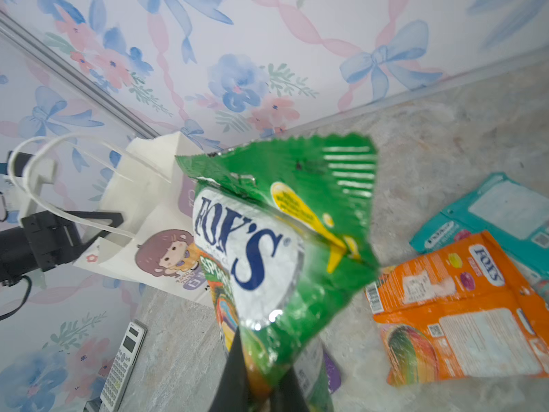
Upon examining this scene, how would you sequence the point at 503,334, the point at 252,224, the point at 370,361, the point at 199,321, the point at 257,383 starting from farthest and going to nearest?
the point at 199,321 > the point at 370,361 > the point at 503,334 > the point at 252,224 > the point at 257,383

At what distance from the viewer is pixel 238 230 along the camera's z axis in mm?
85

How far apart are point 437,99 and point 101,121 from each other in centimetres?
84.8

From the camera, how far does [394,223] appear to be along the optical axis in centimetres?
37.3

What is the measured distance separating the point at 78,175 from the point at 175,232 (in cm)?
52.4

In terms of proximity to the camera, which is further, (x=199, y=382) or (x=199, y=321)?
(x=199, y=321)

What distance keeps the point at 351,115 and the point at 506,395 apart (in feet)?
1.507

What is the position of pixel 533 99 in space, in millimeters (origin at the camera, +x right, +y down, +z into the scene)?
(371, -142, 350)

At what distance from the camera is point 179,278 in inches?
13.17

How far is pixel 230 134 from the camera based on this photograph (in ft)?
2.326

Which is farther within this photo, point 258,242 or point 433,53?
point 433,53

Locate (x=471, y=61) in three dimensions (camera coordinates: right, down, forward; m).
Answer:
(0.345, -0.235, 0.421)

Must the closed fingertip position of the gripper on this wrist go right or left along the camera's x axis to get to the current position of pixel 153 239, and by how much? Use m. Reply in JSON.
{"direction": "left", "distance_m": 0.153}

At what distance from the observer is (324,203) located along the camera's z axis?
0.204 ft

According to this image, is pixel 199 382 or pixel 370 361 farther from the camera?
pixel 199 382

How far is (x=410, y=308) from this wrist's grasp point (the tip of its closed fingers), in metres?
0.259

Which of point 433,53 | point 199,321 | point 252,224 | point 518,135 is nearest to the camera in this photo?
point 252,224

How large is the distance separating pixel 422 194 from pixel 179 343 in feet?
1.786

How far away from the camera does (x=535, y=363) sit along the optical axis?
0.738 ft

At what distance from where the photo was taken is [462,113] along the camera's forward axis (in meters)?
0.394

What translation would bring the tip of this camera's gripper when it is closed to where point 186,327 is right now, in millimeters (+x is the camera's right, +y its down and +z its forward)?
(-193, 201, 408)

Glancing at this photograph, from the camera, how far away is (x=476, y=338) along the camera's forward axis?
25.0 cm

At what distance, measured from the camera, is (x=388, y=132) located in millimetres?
449

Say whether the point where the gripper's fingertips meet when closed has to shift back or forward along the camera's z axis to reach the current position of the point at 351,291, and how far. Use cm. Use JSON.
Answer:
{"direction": "back", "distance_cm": 3.6}

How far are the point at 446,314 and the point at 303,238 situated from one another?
0.288m

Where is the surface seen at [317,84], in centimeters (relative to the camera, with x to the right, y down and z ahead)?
(9.2, -25.1, 51.5)

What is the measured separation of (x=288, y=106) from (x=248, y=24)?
189mm
